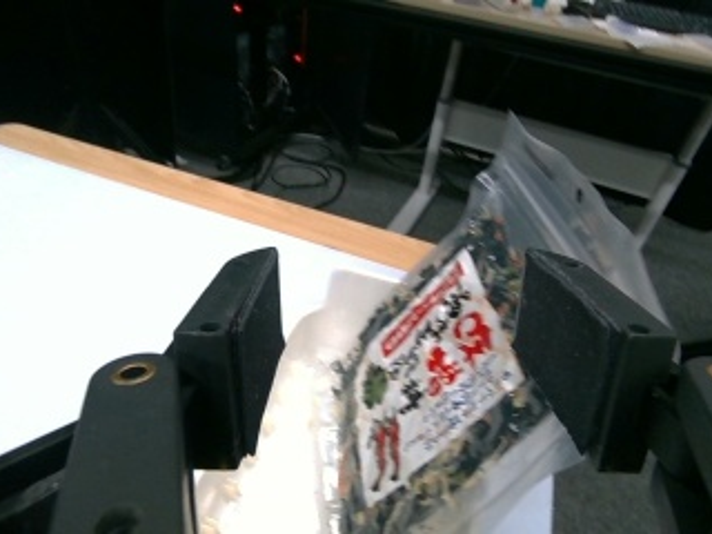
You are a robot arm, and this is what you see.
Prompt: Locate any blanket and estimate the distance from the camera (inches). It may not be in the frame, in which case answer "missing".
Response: missing

Prompt: Locate any bag with one point. It may not be in the frame, in which case answer "missing".
Response: (443, 377)

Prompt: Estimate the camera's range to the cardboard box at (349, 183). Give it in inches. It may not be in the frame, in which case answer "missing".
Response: missing

